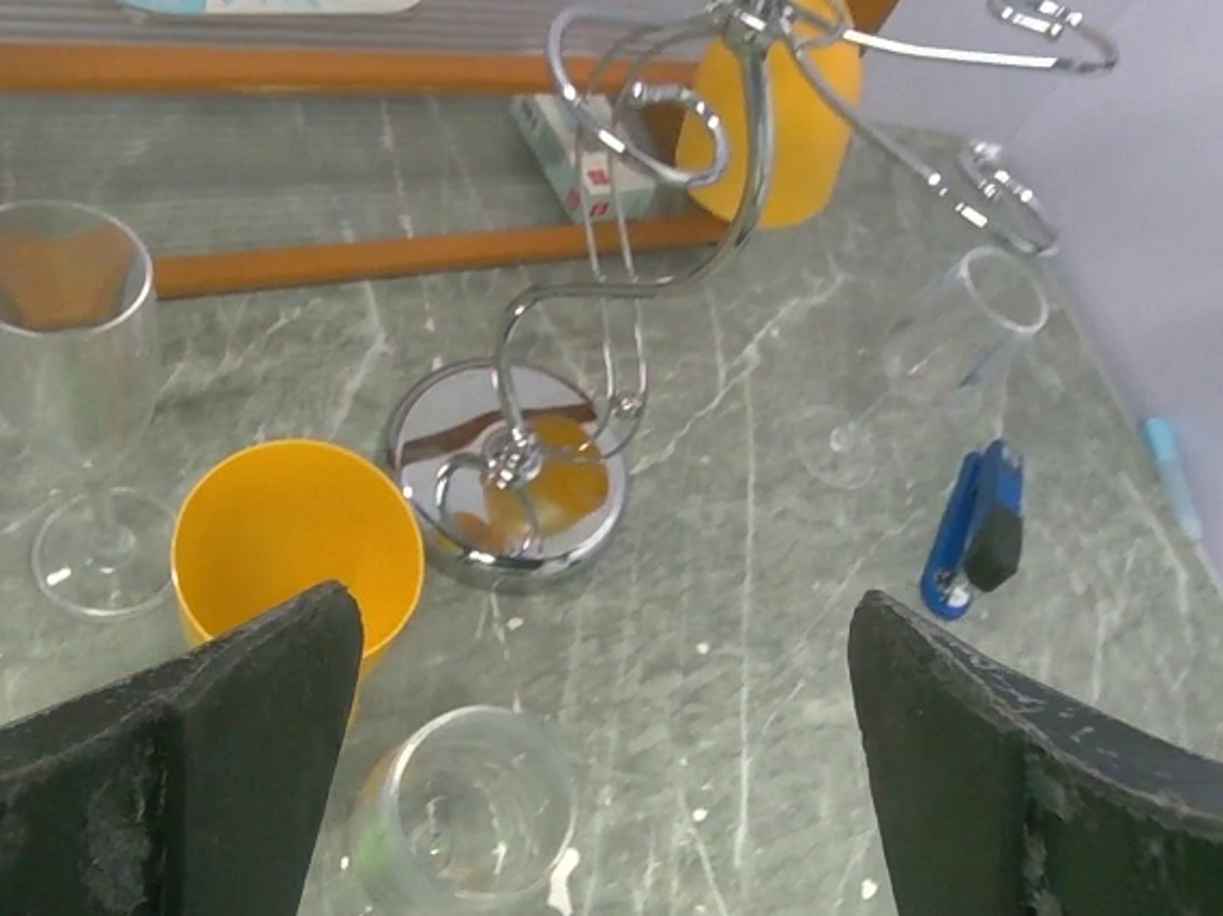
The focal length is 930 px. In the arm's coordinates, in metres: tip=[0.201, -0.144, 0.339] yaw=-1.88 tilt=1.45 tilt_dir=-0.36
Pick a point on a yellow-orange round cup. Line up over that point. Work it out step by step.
Yellow-orange round cup: pixel (292, 537)
Spot straight below the gripper: (343, 888)
Error right in the image ≈ -0.051 m
Error up in the image ≈ 0.108 m
Image right, in the arm's axes = (cos(yaw), sin(yaw)) = (cos(-1.88), sin(-1.88)) = (-0.304, -0.953)
Image up, in the arm's axes = (-sin(yaw), cos(yaw)) = (0.953, -0.304)
Move = error right × image right + error up × image up = -0.051 × (-0.304, -0.953) + 0.108 × (0.953, -0.304) = (0.118, 0.016) m
Target = tip + move = (0.201, -0.144) + (0.118, 0.016) = (0.319, -0.128) m
Distance to move = √(0.118² + 0.016²) = 0.119 m
Lined up before the move (within 0.02 m)? 0.119 ≥ 0.02, so no
